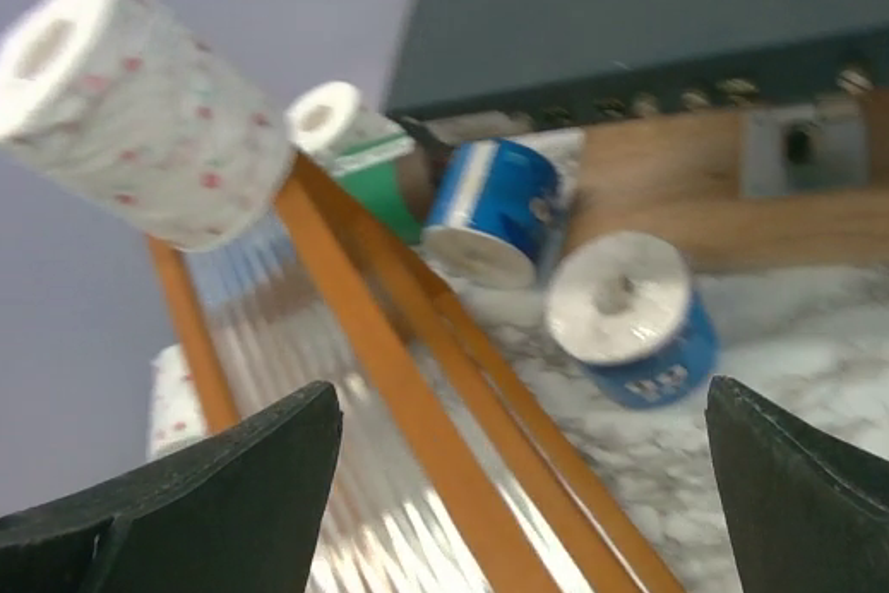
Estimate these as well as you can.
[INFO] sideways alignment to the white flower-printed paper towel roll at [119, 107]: 19.4 cm to the left
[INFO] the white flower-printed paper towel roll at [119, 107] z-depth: 31.3 cm
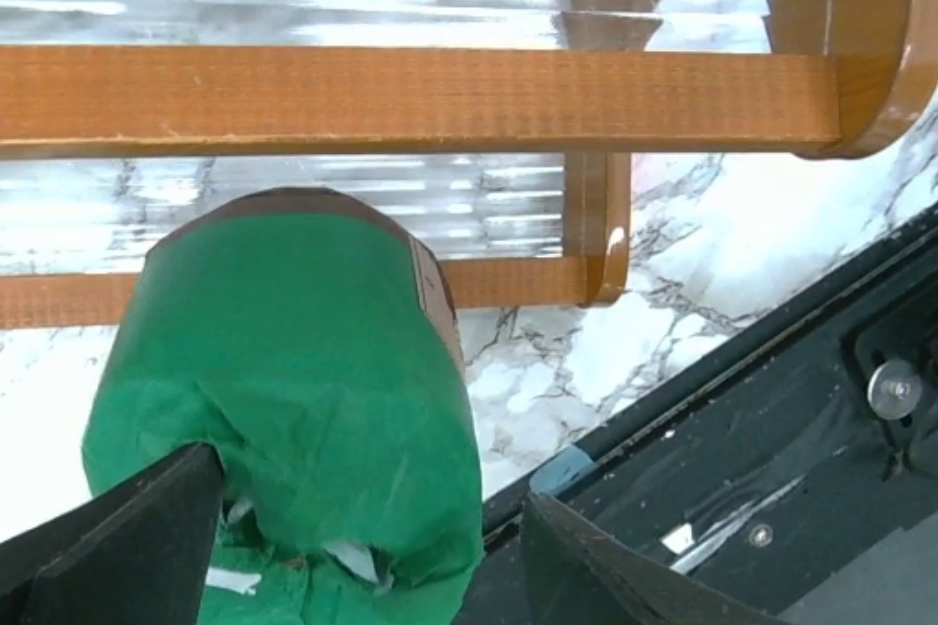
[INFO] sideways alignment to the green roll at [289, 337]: 1.5 cm to the left
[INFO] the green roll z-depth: 16.6 cm
